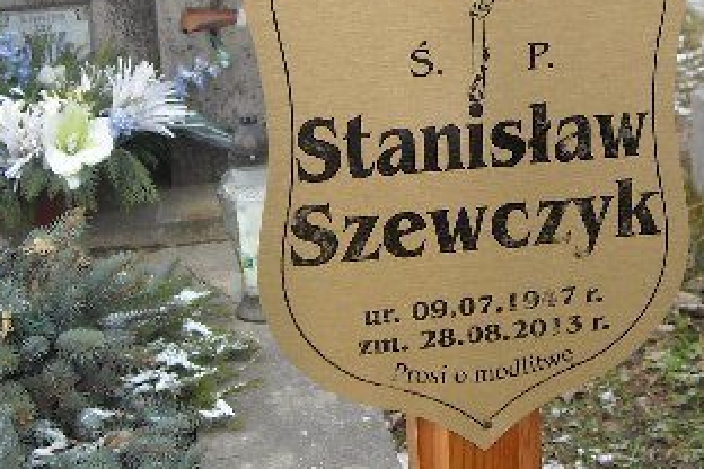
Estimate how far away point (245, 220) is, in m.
2.190
